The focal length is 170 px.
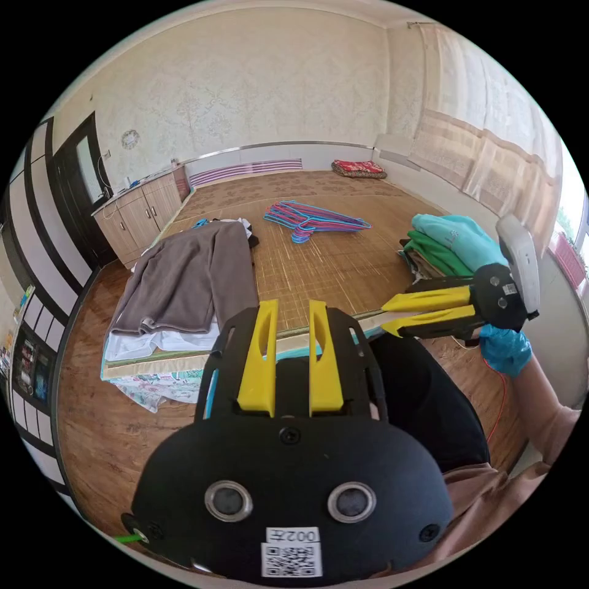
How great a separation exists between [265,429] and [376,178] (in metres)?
2.587

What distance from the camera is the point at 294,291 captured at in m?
0.576

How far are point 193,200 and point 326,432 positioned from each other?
2041mm

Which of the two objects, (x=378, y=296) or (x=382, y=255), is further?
(x=382, y=255)

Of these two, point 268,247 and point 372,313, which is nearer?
point 372,313

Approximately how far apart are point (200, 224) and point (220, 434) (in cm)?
120.4

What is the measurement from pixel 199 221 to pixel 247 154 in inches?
56.43

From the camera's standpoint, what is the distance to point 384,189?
1487 millimetres

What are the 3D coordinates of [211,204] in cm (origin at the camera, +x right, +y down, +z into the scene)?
(-73.1, -81.4, 125.4)

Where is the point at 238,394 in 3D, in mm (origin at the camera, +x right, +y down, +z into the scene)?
(-24, 39, 63)

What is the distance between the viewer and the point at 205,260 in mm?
656

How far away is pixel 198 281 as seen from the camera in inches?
23.43

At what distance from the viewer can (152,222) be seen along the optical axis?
1.492 meters

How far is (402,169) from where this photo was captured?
154.9 cm

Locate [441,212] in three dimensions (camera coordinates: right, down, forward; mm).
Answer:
(1370, -822, 1174)

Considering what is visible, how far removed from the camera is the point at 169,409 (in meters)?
0.813

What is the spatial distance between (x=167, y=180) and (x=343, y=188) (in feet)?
5.970

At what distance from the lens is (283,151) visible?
5.627 ft

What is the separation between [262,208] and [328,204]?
0.472 metres

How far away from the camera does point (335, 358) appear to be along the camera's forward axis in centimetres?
7.9

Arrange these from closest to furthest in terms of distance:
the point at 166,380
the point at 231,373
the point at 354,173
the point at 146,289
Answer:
the point at 231,373 → the point at 166,380 → the point at 146,289 → the point at 354,173

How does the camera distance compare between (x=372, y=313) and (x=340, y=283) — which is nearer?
(x=372, y=313)

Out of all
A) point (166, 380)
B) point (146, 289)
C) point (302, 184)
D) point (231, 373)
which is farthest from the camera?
point (302, 184)
